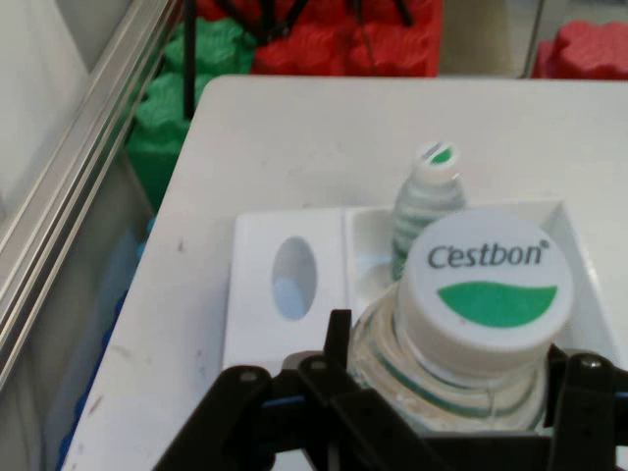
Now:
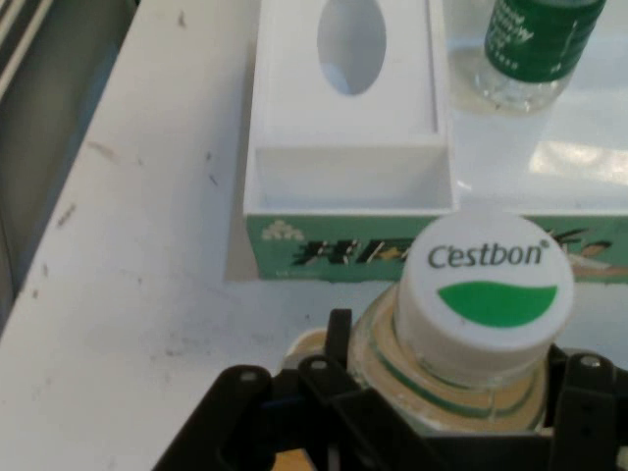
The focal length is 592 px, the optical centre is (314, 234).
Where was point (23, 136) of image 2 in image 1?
[56, 326]
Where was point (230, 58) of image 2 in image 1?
[215, 274]
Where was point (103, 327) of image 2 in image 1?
out of view
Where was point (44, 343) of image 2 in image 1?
out of view
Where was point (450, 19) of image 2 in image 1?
[370, 243]
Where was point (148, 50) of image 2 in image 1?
[156, 270]
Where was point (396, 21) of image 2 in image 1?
[323, 262]
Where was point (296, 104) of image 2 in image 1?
[256, 326]
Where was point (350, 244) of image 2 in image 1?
hidden
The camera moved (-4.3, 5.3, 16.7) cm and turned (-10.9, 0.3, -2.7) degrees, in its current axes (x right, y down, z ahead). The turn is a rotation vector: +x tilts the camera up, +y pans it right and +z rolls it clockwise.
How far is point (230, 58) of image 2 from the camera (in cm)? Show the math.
In image 1: (215, 274)
Lens distortion: small
With the camera's turn undone = (215, 274) rotated by (10.9, -0.3, 2.7) degrees = (212, 156)
Parallax in y = 156 - 58 = 98 px
Pixels from centre = 156 - 234 = -78 px
Depth = (focal length × move down - pixels from centre × move ahead) / parallax = (592 × 5.3 - (-78) × 16.7) / 98 = (3137.6 - (-1302.6)) / 98 = 4440.2 / 98 = 45.3 cm
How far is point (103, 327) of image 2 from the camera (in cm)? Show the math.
In image 1: out of view, so can't triangulate
Estimated depth ≈ 36.0 cm
